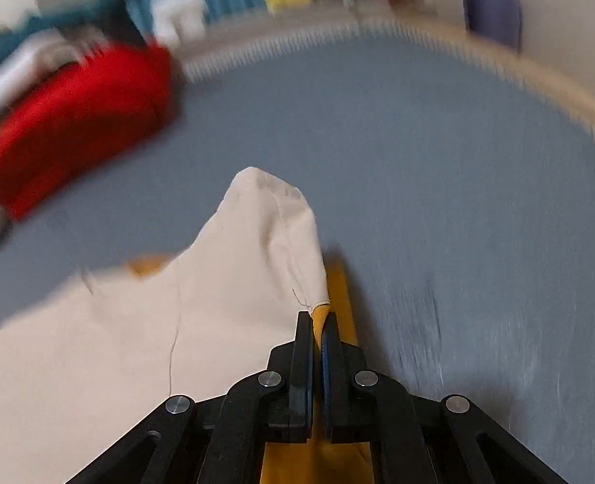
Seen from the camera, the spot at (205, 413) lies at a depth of 6.3 centimetres.
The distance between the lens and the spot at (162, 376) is 18.2 centimetres.
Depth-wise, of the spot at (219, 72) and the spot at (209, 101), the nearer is the spot at (209, 101).
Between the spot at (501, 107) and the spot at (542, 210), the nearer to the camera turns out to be the spot at (542, 210).
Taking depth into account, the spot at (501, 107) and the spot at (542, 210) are 27.6 centimetres apart.
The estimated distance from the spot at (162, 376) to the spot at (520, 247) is 33.1 centimetres.
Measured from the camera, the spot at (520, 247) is 23.2 centimetres away.
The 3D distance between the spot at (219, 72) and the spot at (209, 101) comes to 29.7 centimetres.
